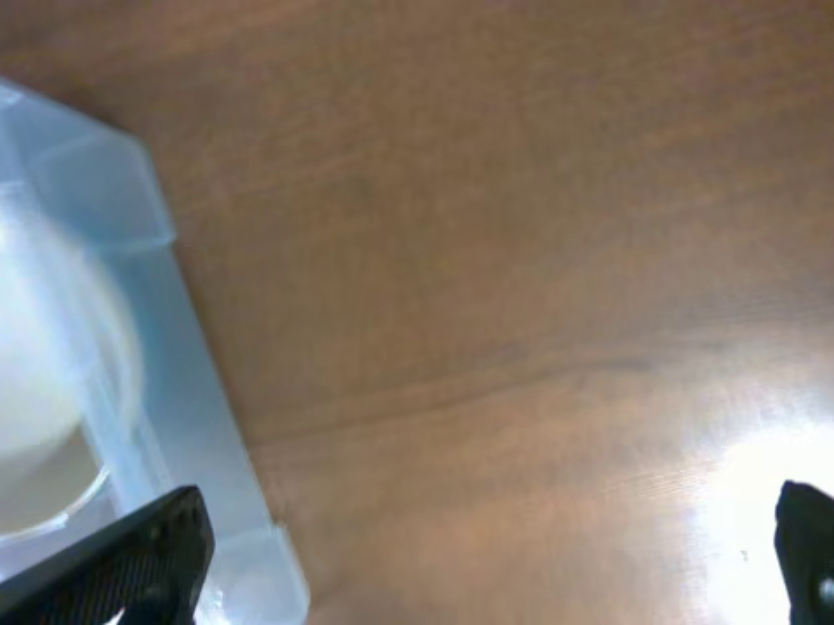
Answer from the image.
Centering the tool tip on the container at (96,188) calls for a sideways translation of 22.7 cm left.
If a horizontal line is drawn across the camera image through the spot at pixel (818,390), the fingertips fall below it.
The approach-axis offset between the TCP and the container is 25.5 cm.
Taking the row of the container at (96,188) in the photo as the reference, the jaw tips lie below it.
